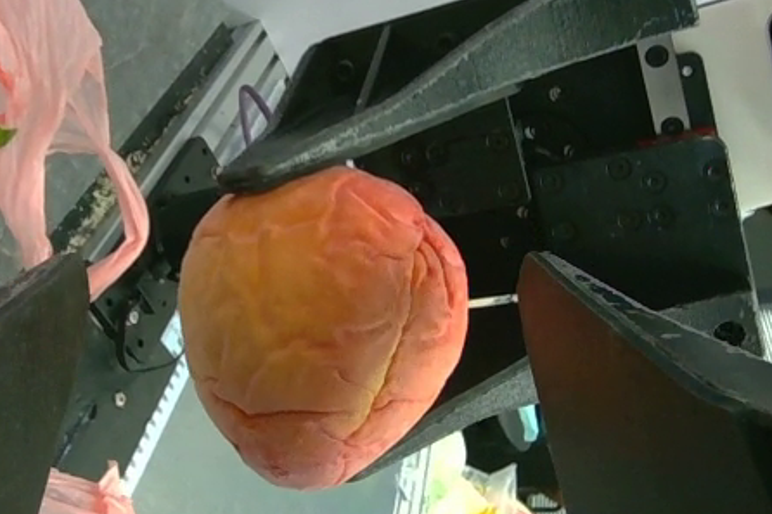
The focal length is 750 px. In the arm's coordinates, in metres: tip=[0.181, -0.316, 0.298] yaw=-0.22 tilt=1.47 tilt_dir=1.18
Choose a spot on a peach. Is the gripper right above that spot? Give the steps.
Peach: pixel (322, 295)
Where the gripper would land: (301, 264)
Gap right in the image: about -0.001 m
Gap up in the image: about -0.008 m
Image right, in the arm's axes = (cos(yaw), sin(yaw)) = (cos(-0.22), sin(-0.22)) = (0.976, -0.218)
Image up, in the arm's axes = (-sin(yaw), cos(yaw)) = (0.218, 0.976)
Move = gap right * image right + gap up * image up = -0.001 * (0.976, -0.218) + (-0.008) * (0.218, 0.976) = (-0.003, -0.008) m
Goal = tip + move = (0.181, -0.316) + (-0.003, -0.008) = (0.178, -0.324) m
Length of the move = sqrt((-0.003)^2 + (-0.008)^2) = 0.009 m
Lined up (within 0.02 m)? 0.009 < 0.02, so yes
